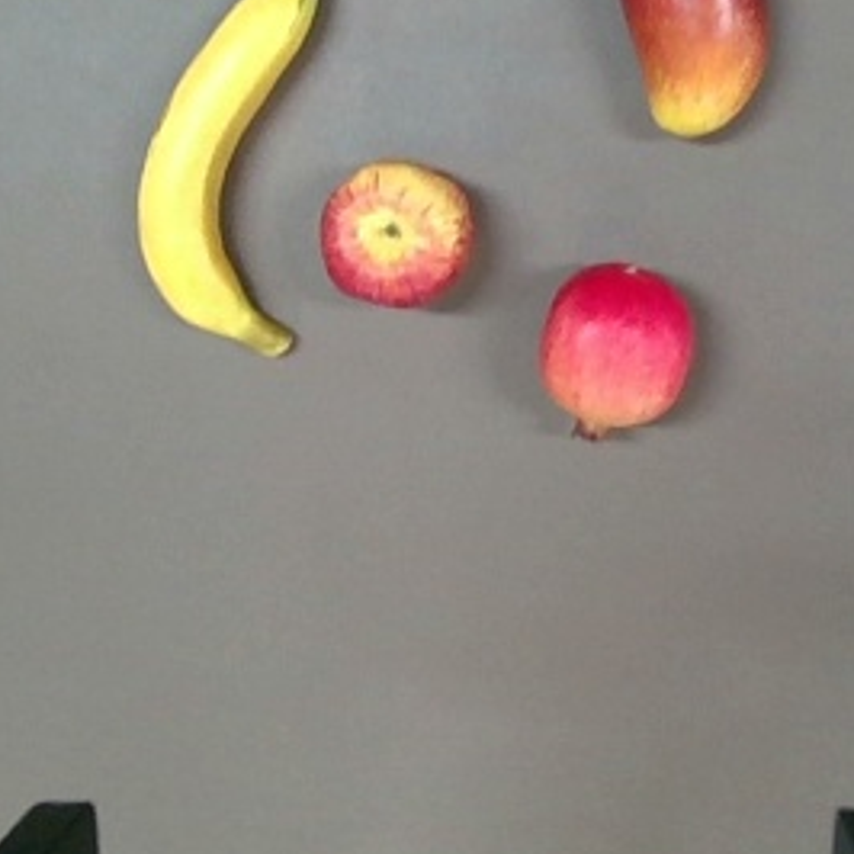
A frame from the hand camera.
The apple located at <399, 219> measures seven centimetres across.
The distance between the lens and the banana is sixty-one centimetres.
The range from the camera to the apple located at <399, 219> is fifty-eight centimetres.
